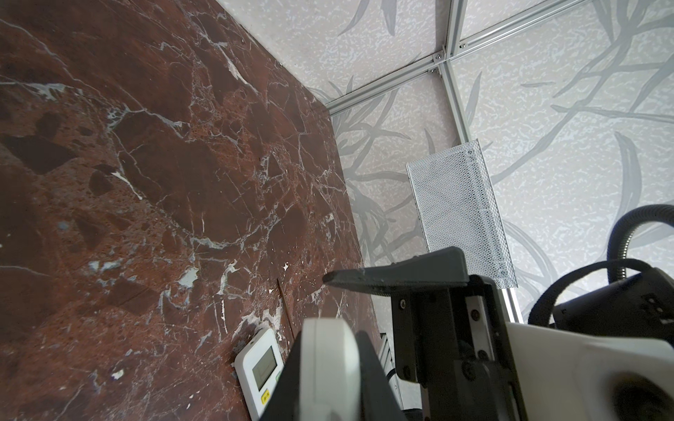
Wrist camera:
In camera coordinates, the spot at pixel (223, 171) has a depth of 29.6 cm.
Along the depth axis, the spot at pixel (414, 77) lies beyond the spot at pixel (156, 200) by 51.4 cm.
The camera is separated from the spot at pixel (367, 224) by 79.2 cm.
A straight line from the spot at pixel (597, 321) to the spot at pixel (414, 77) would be 74.1 cm long.
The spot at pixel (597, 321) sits 14.0 cm from the camera.
